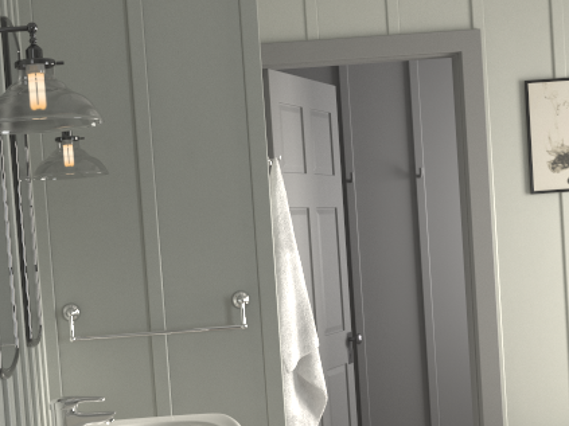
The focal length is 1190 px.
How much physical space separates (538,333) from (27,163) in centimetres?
249

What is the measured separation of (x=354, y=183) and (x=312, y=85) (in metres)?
0.97

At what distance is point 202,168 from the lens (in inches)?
150

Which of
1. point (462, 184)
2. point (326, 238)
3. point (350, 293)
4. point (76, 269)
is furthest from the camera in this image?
point (350, 293)

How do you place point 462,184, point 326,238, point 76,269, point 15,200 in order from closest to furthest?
1. point 15,200
2. point 76,269
3. point 462,184
4. point 326,238

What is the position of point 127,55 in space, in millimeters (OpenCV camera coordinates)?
(-499, -497, 3792)

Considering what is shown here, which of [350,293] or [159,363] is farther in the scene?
[350,293]

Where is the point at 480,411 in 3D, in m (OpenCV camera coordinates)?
(0.81, 0.83, 4.97)

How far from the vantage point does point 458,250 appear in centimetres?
632

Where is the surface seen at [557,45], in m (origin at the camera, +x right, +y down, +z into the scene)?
(1.10, -0.67, 5.05)

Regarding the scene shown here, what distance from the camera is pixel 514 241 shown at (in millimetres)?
5010

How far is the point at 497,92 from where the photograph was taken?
5.02 m

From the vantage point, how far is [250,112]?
12.6 feet

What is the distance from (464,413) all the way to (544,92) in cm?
200

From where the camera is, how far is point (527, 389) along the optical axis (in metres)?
5.00

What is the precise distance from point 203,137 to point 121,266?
488mm

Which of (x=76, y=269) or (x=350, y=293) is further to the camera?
(x=350, y=293)

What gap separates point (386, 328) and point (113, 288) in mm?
2743

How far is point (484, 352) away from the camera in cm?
495

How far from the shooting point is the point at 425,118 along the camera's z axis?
6.32 meters

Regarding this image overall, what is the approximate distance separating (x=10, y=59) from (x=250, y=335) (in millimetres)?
1268

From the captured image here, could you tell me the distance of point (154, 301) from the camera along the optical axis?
3.77 metres

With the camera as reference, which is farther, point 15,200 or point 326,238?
point 326,238
